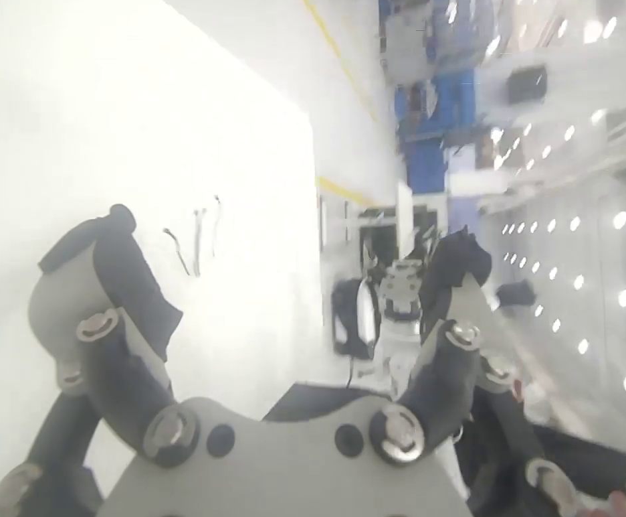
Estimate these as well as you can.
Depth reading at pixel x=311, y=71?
2.42 meters

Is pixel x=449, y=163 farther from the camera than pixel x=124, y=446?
yes

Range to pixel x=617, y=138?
4.28 meters

